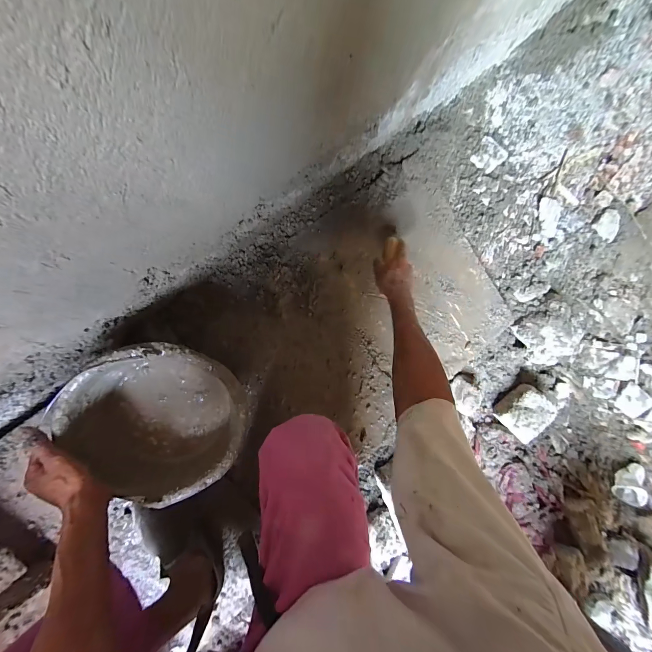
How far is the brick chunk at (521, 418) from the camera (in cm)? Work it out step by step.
Edges: (507, 393), (544, 430)
Real size: about 13.6 cm
Size in the image = sqrt((544 - 507)^2 + (430 - 393)^2) = 52 px
Focal length: about 300 px
Depth = focal length * real size / size in the image = 300 * 13.6 / 52 = 78.5 cm
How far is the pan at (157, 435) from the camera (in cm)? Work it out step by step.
Edges: (90, 363), (219, 479)
Real size: about 28.4 cm
Size in the image = sqrt((219 - 90)^2 + (479 - 363)^2) = 173 px
Depth = focal length * real size / size in the image = 300 * 28.4 / 173 = 49.2 cm
